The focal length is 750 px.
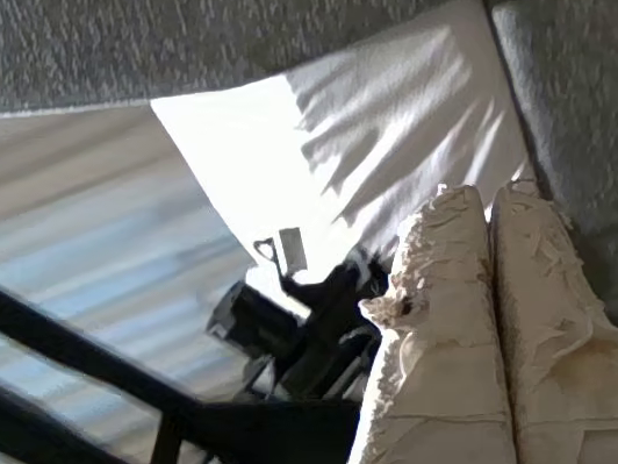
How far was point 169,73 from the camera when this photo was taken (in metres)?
0.700

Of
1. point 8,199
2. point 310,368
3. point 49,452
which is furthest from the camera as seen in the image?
point 8,199

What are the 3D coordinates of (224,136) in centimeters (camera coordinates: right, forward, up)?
(-9.5, 91.6, 11.2)

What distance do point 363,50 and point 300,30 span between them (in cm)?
7.4

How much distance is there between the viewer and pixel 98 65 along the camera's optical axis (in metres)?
0.695

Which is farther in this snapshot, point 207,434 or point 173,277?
point 173,277

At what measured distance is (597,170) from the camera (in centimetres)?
77.8

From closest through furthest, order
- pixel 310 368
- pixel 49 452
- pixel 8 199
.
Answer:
pixel 49 452 < pixel 310 368 < pixel 8 199

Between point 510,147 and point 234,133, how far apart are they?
12.10 inches

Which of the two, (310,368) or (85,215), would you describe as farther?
(85,215)

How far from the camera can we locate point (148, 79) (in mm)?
701

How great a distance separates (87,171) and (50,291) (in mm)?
397

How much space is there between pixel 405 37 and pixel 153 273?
1858 mm

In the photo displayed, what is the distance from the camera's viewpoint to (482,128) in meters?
0.768

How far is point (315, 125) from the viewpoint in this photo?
2.499 ft

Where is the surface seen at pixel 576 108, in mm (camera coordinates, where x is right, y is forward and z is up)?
(281, 760, 130)

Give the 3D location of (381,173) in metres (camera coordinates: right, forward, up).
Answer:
(0.077, 0.776, 0.059)

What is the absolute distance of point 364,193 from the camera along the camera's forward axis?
0.781m

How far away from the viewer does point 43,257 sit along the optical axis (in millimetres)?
2456

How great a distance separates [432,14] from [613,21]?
18.8cm

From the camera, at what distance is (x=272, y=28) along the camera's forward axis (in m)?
0.702

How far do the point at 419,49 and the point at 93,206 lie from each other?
1.838 m
